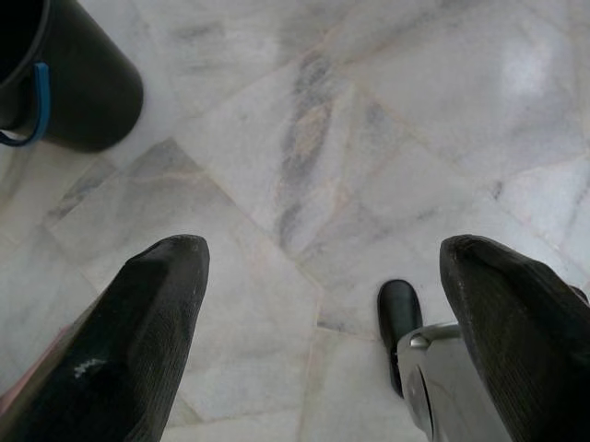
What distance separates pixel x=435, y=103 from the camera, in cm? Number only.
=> 70
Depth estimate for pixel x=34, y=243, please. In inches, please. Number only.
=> 33
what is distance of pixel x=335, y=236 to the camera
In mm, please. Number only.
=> 694
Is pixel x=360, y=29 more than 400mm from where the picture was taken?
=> Yes
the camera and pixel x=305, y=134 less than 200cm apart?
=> Yes
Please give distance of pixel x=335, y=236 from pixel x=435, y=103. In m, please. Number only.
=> 0.31
